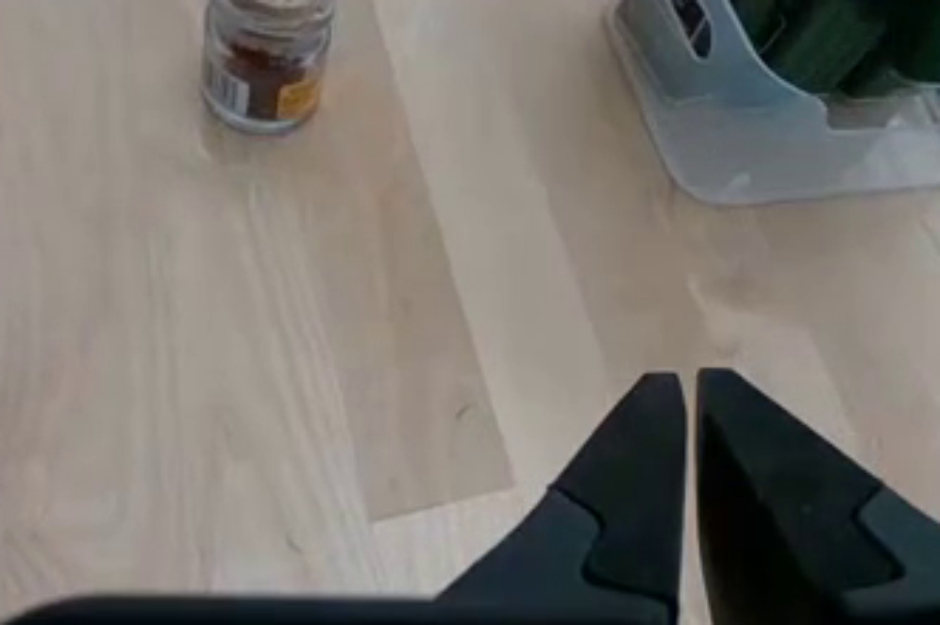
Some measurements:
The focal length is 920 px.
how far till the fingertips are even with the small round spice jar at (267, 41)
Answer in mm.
About 202mm, forward only.

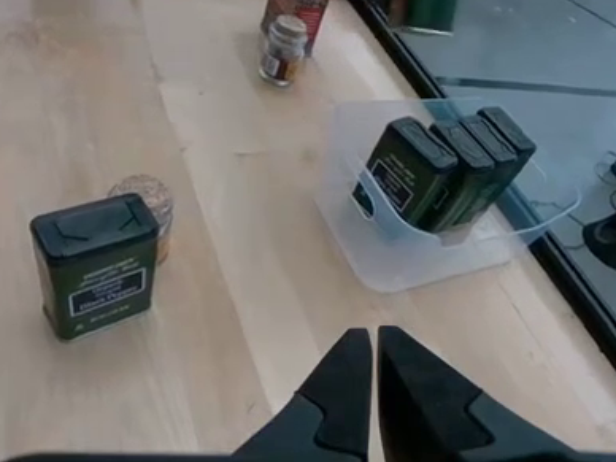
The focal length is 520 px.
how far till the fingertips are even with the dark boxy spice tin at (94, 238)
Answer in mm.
About 149mm, forward only.

